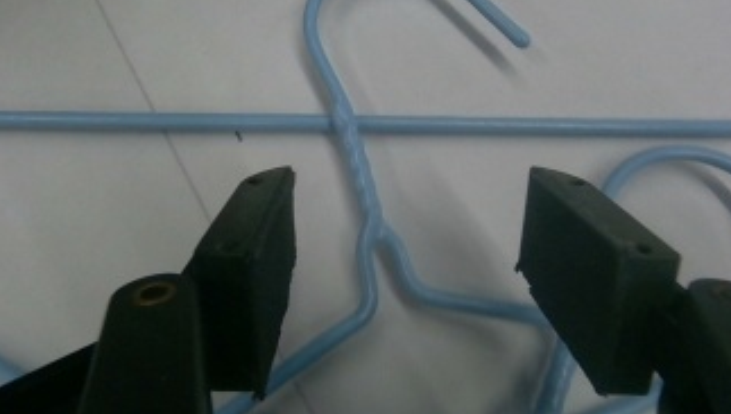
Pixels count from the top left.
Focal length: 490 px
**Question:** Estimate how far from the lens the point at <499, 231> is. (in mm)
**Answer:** 132 millimetres.

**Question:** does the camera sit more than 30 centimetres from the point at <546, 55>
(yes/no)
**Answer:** No.

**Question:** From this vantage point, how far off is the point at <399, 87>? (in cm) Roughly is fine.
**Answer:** 14 centimetres.

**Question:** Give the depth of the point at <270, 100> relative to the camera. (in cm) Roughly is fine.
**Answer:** 14 centimetres.

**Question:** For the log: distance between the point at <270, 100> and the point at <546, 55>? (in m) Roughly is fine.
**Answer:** 0.08 metres.

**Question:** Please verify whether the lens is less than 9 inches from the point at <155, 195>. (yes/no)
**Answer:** Yes.

